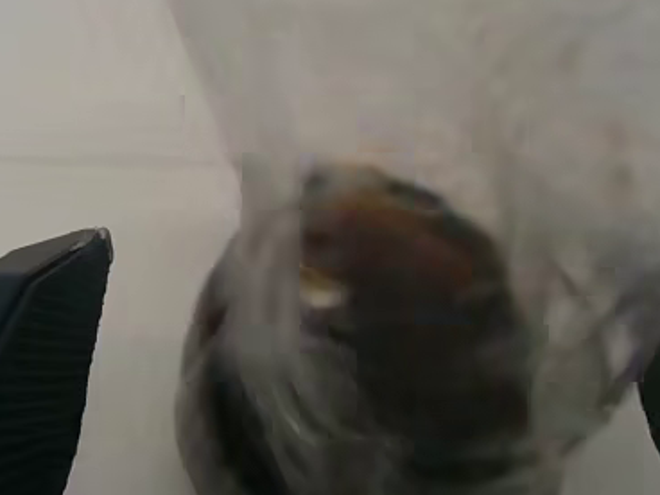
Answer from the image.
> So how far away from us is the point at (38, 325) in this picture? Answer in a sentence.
Looking through the camera, the point at (38, 325) is about 74 millimeters away.
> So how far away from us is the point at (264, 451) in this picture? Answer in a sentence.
Looking through the camera, the point at (264, 451) is about 75 millimeters away.
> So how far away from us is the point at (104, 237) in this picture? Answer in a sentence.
Looking through the camera, the point at (104, 237) is about 94 millimeters away.
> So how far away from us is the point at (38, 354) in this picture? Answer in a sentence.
Looking through the camera, the point at (38, 354) is about 74 millimeters away.
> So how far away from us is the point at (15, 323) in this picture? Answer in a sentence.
Looking through the camera, the point at (15, 323) is about 69 millimeters away.
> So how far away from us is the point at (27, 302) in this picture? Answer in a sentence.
Looking through the camera, the point at (27, 302) is about 72 millimeters away.
